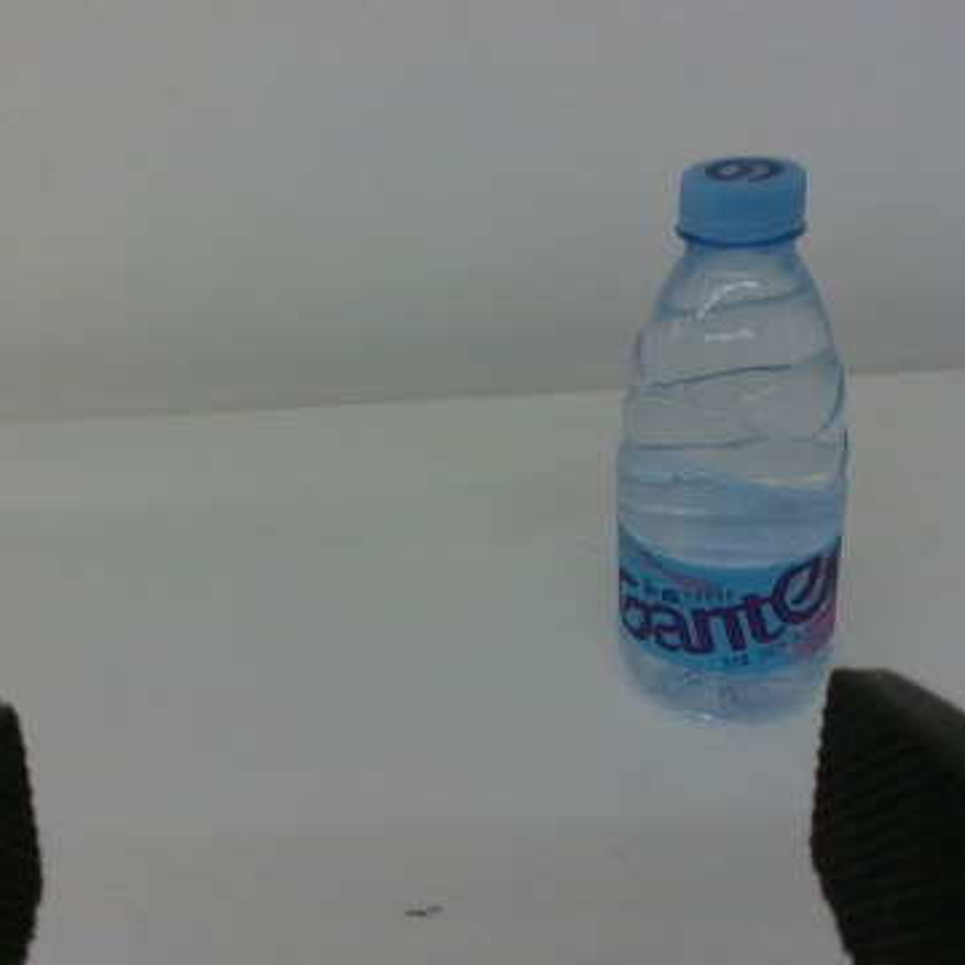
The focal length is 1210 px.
Q1. For alignment with the blue cap, is a left correction of the hand required? Return a boolean.
A1. false

Q2. To center the gripper's aim on the blue cap, which vertical direction in the camera picture?
A2. up

Q3. How far does the hand have to reach forward to get level with the blue cap?
A3. 21 cm

